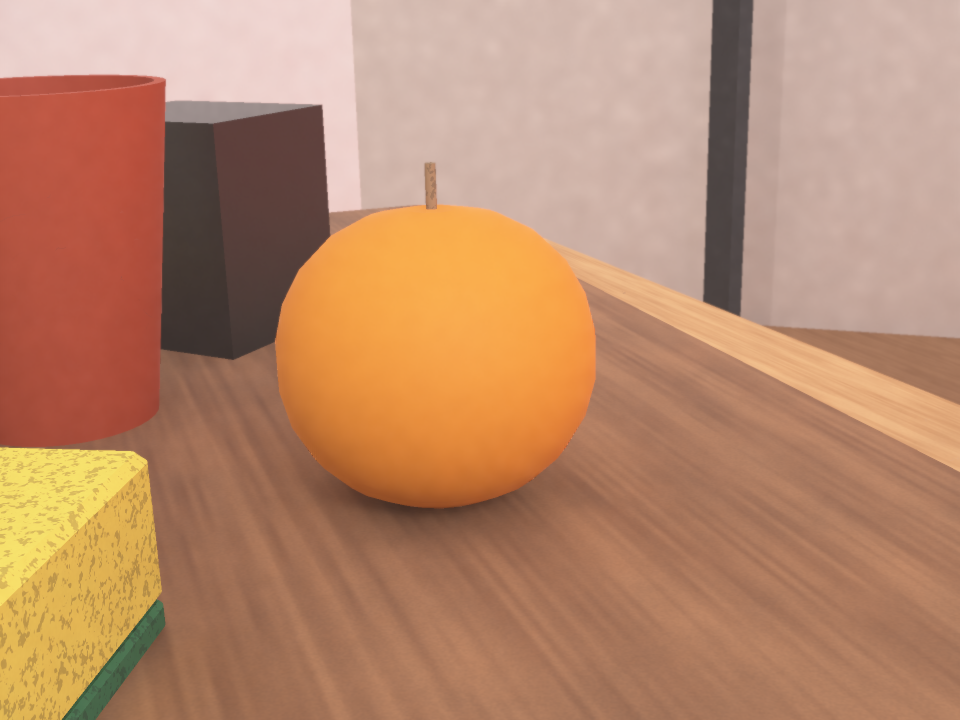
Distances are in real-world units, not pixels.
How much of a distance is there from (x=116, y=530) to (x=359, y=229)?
3.52 inches

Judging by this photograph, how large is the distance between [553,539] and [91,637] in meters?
0.103

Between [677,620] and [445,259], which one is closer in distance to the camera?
[677,620]

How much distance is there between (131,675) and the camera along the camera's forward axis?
218mm

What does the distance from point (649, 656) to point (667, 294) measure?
265 mm

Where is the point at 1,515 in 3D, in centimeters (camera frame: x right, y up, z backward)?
(-7.7, -2.5, -19.7)

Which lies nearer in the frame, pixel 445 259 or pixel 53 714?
pixel 53 714

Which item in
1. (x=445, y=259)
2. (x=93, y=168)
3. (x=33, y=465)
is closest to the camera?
(x=33, y=465)

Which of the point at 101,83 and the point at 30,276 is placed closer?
the point at 30,276

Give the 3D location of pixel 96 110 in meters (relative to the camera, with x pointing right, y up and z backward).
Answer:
(-0.095, 0.062, -0.302)

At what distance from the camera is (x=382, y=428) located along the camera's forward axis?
25.2cm

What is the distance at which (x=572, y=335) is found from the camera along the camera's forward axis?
10.35 inches

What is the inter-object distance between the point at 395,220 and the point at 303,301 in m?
0.027

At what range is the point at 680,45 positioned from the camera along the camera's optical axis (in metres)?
2.770

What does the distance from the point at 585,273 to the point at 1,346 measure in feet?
0.837

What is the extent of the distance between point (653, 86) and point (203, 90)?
213.7 centimetres

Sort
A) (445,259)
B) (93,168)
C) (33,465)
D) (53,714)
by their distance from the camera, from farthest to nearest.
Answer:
(93,168) → (445,259) → (33,465) → (53,714)

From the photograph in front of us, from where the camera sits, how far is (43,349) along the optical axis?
317 millimetres

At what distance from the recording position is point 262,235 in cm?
40.5

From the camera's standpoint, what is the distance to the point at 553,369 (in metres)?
0.257

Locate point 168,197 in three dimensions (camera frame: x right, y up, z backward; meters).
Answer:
(-0.100, 0.052, -0.393)

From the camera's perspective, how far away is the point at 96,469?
0.705ft

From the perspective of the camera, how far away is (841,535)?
0.870ft
